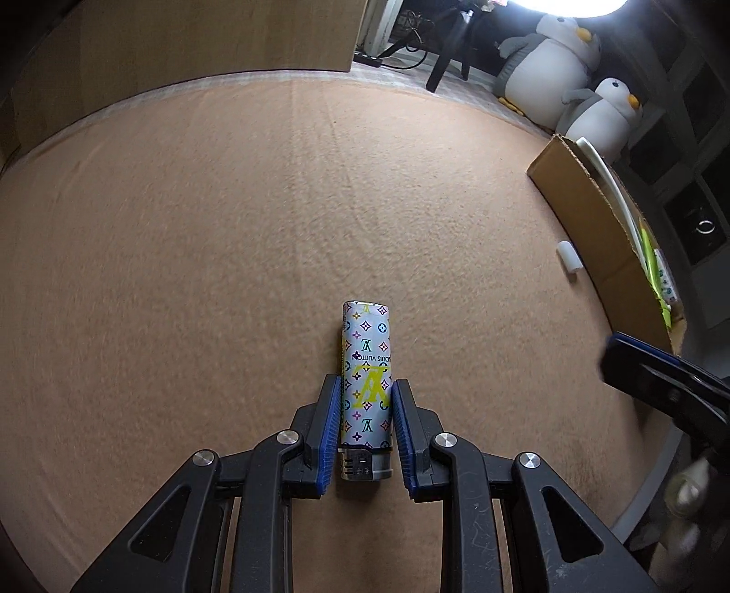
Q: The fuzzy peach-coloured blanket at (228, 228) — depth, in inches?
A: Approximately 6 inches
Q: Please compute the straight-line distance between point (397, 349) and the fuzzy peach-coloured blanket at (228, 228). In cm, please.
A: Approximately 12 centimetres
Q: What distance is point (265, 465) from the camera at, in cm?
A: Approximately 6 centimetres
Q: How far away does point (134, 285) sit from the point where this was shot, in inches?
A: Approximately 5 inches
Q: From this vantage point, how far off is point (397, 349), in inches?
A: Approximately 6 inches
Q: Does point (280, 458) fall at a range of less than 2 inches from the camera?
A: No
